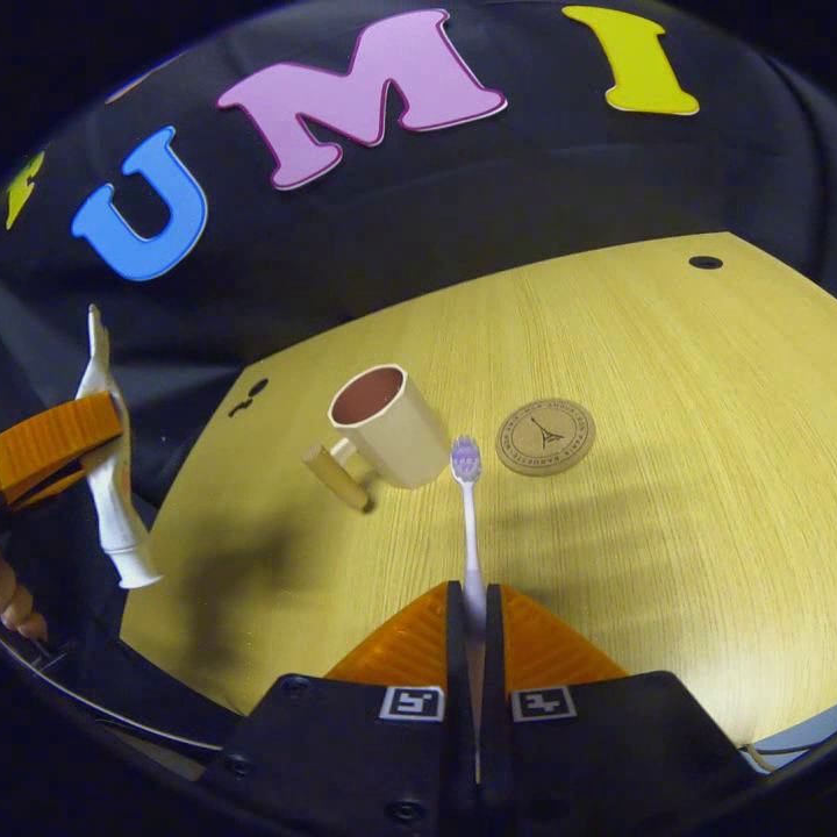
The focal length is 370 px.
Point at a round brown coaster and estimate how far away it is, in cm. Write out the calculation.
Pixel: (548, 431)
Opposite edges: (496, 449), (594, 425)
Apparent size = √((594 − 496)² + (449 − 425)²) = 101 px
Actual size ≈ 9.5 cm
Distance = focal length × actual size ÷ apparent size = 370 × 9.5 ÷ 101 = 34.8 cm
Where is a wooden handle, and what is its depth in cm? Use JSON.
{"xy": [321, 463], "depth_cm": 30.3}
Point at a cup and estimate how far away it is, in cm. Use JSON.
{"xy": [383, 416], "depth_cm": 29.1}
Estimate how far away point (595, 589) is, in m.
0.225
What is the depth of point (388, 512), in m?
0.349
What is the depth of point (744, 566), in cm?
18.5
